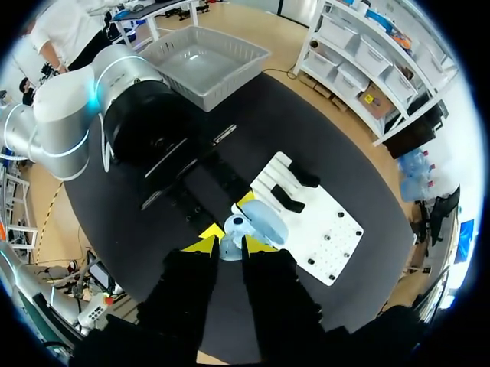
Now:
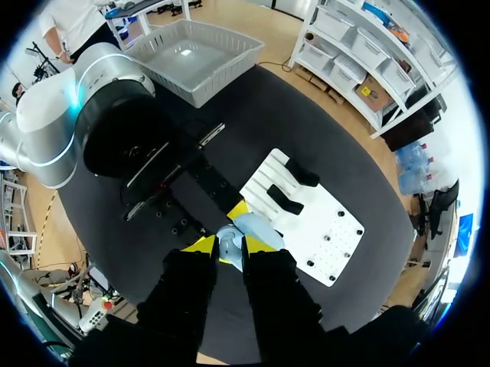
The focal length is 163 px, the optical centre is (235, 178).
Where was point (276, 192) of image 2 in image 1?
[280, 192]
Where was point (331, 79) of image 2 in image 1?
[334, 87]
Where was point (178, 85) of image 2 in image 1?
[190, 89]
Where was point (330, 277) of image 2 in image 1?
[330, 276]
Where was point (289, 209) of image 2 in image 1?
[292, 208]
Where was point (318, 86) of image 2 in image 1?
[322, 93]
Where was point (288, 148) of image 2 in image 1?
[291, 152]
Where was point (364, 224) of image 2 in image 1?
[363, 225]
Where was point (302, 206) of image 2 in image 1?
[303, 205]
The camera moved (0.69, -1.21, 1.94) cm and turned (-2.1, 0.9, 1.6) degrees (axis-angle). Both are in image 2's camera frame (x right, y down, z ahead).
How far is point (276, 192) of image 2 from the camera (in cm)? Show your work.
In image 1: (280, 192)
Lens distortion: small
Corrected for the turn = (280, 192) rotated by (2.1, -0.9, -1.6) degrees = (277, 185)
Disparity in y = 185 − 192 = -7 px, too small to triangulate
Depth by eye ≈ 26.5 cm
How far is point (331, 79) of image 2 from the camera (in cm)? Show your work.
In image 1: (334, 87)
Lens distortion: too large to triangulate
Depth by eye ≈ 111.8 cm
